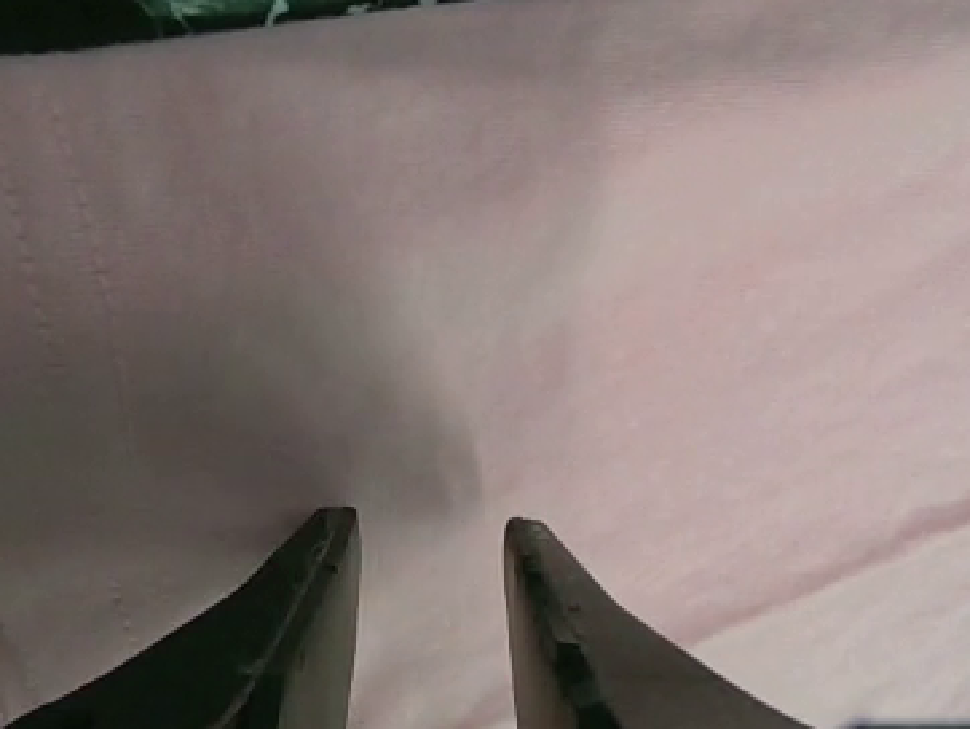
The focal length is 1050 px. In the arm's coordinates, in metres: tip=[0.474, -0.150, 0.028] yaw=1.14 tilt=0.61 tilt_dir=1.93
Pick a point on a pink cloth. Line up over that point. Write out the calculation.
Pink cloth: at (853, 290)
Where the gripper would land: (396, 497)
Gap right in the image ≈ 0.083 m
Gap up in the image ≈ 0.024 m
Image right, in the arm's axes = (cos(yaw), sin(yaw)) = (cos(1.14), sin(1.14)) = (0.418, 0.909)
Image up, in the arm's axes = (-sin(yaw), cos(yaw)) = (-0.909, 0.418)
Move = gap right × image right + gap up × image up = 0.083 × (0.418, 0.909) + 0.024 × (-0.909, 0.418) = (0.013, 0.085) m
Goal = tip + move = (0.474, -0.150) + (0.013, 0.085) = (0.487, -0.065) m
Distance to move = √(0.013² + 0.085²) = 0.086 m
Lined up already (within 0.02 m)? 0.086 ≥ 0.02, so no
